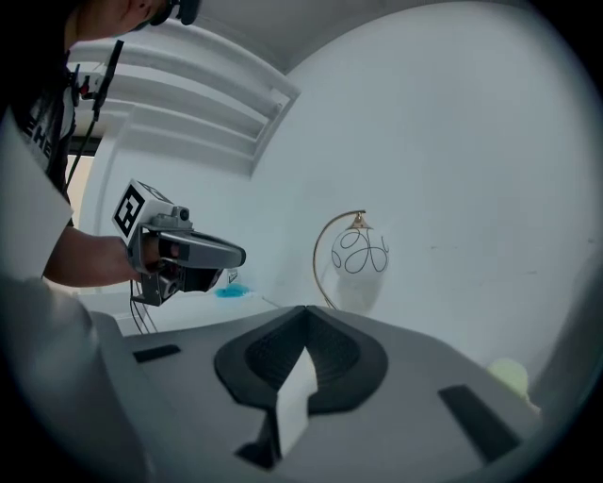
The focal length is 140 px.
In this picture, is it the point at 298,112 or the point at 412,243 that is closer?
the point at 412,243

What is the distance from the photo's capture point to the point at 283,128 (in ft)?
2.438

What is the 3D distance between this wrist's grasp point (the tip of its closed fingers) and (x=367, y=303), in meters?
0.372

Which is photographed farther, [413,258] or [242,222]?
[242,222]

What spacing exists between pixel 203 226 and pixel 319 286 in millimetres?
761

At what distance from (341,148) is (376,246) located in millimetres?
408

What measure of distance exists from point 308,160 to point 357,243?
1.579ft

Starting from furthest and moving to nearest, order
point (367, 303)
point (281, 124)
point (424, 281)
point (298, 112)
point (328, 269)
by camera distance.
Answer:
point (281, 124), point (298, 112), point (328, 269), point (367, 303), point (424, 281)

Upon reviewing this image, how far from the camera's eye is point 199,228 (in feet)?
2.438

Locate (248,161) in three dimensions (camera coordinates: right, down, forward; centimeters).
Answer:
(-43.4, -60.0, 98.4)

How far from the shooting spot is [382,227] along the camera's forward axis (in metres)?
0.377

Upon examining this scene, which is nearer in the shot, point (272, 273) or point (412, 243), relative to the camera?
point (412, 243)

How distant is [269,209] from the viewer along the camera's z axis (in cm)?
76.6

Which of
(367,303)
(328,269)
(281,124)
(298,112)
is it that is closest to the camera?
(367,303)

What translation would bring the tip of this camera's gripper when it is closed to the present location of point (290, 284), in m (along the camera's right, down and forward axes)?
(-0.054, 0.150, 0.512)

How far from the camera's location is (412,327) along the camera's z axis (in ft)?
0.962

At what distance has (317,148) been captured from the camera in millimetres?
554

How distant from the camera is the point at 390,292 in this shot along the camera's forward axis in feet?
1.143

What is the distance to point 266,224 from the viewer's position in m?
0.783

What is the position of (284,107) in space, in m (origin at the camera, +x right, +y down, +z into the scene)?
(-0.138, -0.903, 0.760)

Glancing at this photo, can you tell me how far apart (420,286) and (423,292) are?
19 mm

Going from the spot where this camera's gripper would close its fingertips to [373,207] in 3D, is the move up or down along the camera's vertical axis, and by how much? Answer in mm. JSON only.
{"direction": "up", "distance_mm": 149}

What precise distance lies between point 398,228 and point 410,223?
3.6 cm

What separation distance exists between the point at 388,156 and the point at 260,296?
2.939 ft

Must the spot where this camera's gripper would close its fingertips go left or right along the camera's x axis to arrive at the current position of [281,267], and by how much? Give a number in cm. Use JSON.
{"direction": "left", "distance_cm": 10.3}

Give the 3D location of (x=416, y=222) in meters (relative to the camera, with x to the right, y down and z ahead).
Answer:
(0.295, -0.044, 0.314)

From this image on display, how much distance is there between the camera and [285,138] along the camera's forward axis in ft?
2.362
